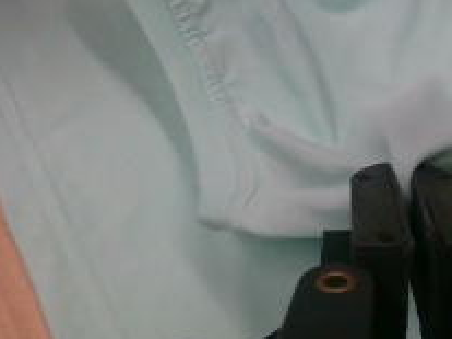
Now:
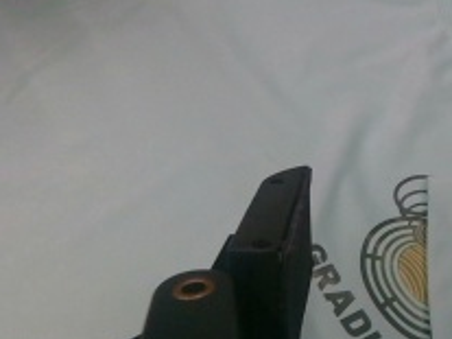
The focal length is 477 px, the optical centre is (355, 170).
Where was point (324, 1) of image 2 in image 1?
out of view
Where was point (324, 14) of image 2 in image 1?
out of view
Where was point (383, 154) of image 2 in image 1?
[437, 26]
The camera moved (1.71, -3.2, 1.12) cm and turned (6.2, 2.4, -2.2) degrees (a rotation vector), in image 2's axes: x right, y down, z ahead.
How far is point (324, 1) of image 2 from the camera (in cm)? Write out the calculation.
In image 1: out of view, so can't triangulate
Depth ≈ 25.7 cm
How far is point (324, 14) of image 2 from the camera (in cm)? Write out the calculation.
In image 1: out of view, so can't triangulate
Depth ≈ 25.1 cm
